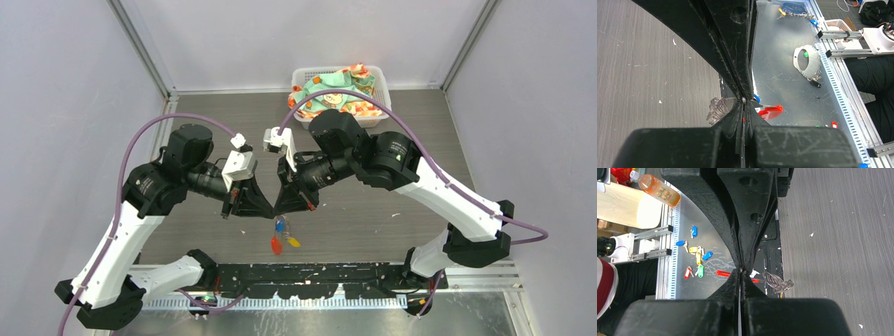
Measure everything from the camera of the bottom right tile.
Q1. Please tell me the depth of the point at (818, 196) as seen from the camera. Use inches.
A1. 19.3 inches

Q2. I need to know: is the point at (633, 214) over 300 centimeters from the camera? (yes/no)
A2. No

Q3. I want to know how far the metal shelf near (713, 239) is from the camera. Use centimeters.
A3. 62.6 centimeters

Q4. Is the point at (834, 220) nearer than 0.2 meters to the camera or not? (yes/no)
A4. No

